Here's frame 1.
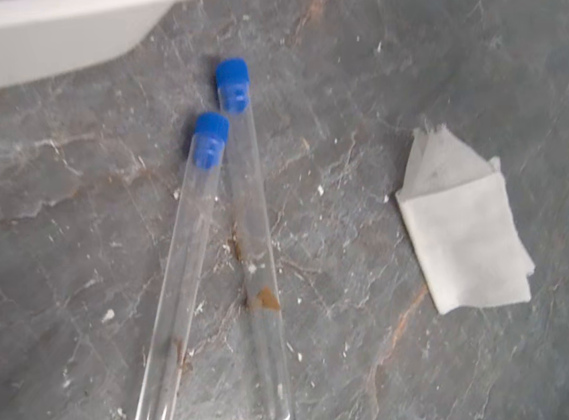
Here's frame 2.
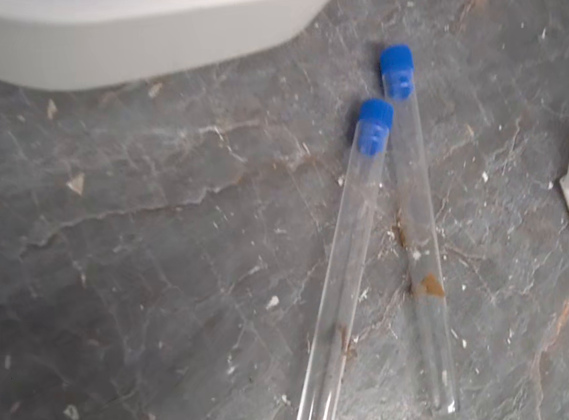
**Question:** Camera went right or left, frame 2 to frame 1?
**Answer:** right

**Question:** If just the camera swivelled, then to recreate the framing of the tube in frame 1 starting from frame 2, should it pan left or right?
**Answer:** right

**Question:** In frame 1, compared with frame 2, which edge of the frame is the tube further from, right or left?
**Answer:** right

